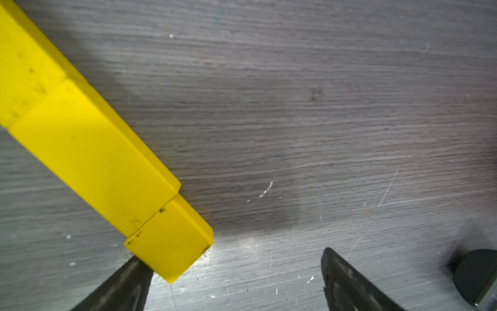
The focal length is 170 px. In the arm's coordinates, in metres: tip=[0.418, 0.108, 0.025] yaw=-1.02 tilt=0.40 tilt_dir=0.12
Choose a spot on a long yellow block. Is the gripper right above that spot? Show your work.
Long yellow block: at (56, 114)
Where the gripper would land: (239, 244)
Error right in the image ≈ -0.075 m
Error up in the image ≈ 0.067 m
Image right, in the arm's axes = (cos(yaw), sin(yaw)) = (cos(-1.02), sin(-1.02)) = (0.523, -0.852)
Image up, in the arm's axes = (-sin(yaw), cos(yaw)) = (0.852, 0.523)
Move = error right × image right + error up × image up = -0.075 × (0.523, -0.852) + 0.067 × (0.852, 0.523) = (0.018, 0.099) m
Goal = tip + move = (0.418, 0.108) + (0.018, 0.099) = (0.436, 0.207) m
Distance to move = √(0.018² + 0.099²) = 0.101 m
Lined up (within 0.02 m)? 0.101 ≥ 0.02, so no
